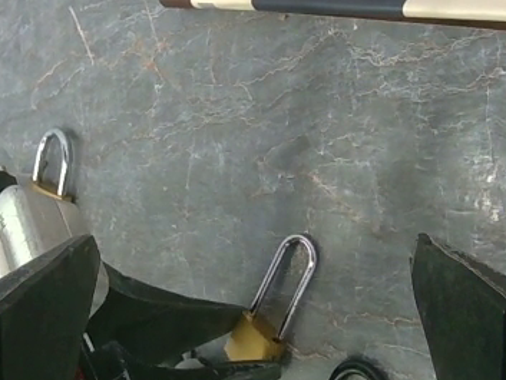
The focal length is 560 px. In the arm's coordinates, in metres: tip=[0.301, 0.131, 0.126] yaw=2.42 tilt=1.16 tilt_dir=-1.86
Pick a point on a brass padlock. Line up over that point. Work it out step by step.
Brass padlock: at (255, 340)
Going straight down, the gripper lands at: (446, 246)
Gap right in the picture ≈ -0.101 m
Gap up in the picture ≈ -0.047 m
Picture right, in the arm's axes = (cos(yaw), sin(yaw)) = (cos(2.42), sin(2.42)) = (-0.751, 0.661)
Picture up, in the arm's axes = (-sin(yaw), cos(yaw)) = (-0.661, -0.751)
Move = gap right × picture right + gap up × picture up = -0.101 × (-0.751, 0.661) + (-0.047) × (-0.661, -0.751) = (0.107, -0.031) m
New position = tip + move = (0.301, 0.131) + (0.107, -0.031) = (0.408, 0.100) m
Distance to move = √(0.107² + (-0.031)²) = 0.111 m
Lined up before the move (within 0.02 m)? 0.111 ≥ 0.02, so no
